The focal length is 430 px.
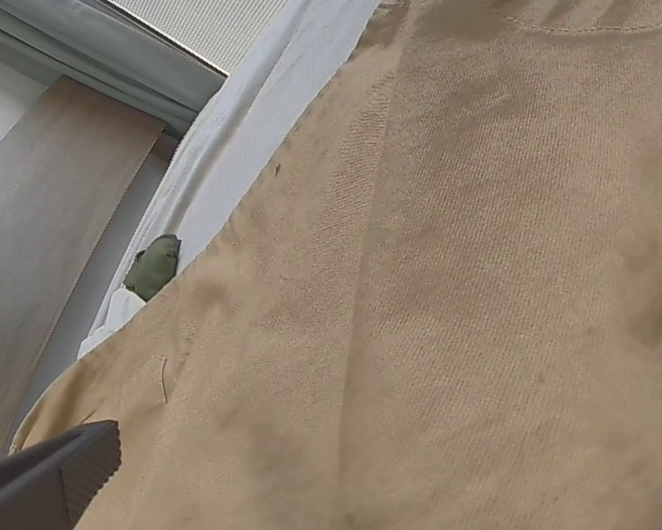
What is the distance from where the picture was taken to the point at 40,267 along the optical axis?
0.927m

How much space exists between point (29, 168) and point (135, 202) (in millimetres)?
322

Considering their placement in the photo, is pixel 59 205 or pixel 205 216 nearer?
pixel 205 216

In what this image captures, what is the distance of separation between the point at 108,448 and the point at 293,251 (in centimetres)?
9.6

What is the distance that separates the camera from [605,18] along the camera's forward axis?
0.290 ft

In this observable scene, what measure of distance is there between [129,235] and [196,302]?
103.7cm

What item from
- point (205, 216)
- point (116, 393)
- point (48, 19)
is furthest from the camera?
point (48, 19)

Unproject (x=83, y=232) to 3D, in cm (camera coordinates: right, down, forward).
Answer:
(-64.6, -7.3, 102.5)

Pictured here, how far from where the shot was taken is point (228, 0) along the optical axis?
1074 millimetres

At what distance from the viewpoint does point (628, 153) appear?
0.248ft

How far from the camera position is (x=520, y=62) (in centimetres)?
10.5

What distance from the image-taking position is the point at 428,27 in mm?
121

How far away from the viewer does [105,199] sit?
1.097 m

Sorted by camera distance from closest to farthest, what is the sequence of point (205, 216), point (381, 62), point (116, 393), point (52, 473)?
point (52, 473) < point (381, 62) < point (116, 393) < point (205, 216)

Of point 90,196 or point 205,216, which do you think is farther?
point 90,196

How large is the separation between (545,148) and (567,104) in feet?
0.045

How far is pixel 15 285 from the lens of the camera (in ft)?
2.875

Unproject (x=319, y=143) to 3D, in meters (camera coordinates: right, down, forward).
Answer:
(-0.005, -0.058, 0.200)

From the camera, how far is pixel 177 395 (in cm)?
20.0

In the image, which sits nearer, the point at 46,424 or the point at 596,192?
the point at 596,192

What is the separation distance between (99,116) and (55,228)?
421 mm

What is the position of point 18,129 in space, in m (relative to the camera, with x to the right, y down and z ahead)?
(-0.896, -0.366, 1.016)

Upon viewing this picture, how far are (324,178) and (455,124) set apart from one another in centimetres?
7.2
